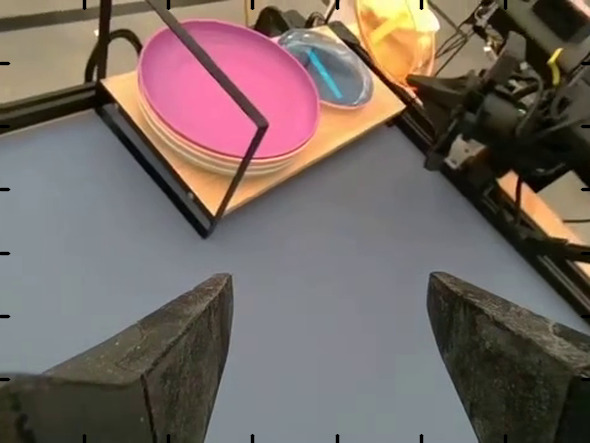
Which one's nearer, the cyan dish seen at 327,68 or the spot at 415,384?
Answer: the spot at 415,384
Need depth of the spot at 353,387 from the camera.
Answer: 0.412 m
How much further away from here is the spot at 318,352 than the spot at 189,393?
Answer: 0.343 m
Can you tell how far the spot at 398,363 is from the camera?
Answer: 0.448 m
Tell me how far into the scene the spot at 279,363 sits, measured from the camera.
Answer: 0.395 m
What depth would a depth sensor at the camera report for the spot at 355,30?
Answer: 0.806 m
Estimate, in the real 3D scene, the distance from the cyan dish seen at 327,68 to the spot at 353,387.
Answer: 0.444 m
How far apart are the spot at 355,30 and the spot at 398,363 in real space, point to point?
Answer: 0.655 m
